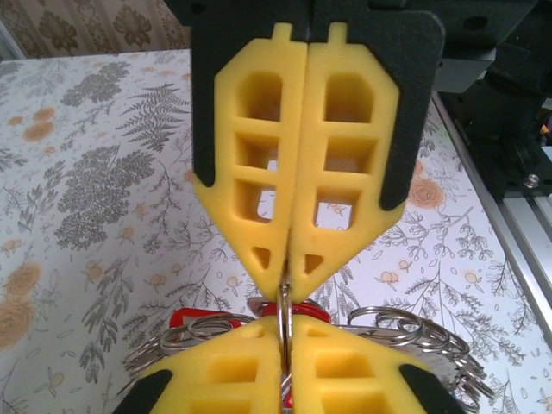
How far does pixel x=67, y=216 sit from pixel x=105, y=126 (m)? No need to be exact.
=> Approx. 0.16 metres.
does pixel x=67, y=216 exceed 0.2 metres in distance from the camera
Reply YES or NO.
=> YES.
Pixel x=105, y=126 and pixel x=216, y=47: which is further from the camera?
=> Pixel x=105, y=126.
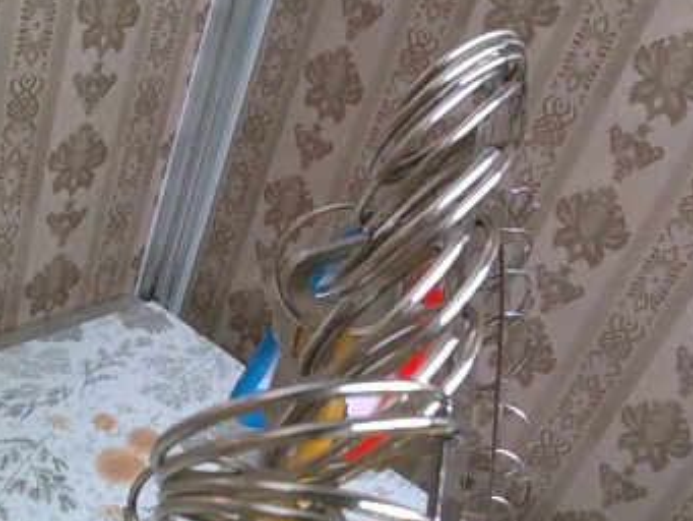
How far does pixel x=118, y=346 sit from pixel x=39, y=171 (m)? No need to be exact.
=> Approx. 0.18 metres.
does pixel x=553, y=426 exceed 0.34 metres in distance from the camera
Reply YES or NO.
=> YES.
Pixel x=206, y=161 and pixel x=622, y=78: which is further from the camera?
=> Pixel x=206, y=161.
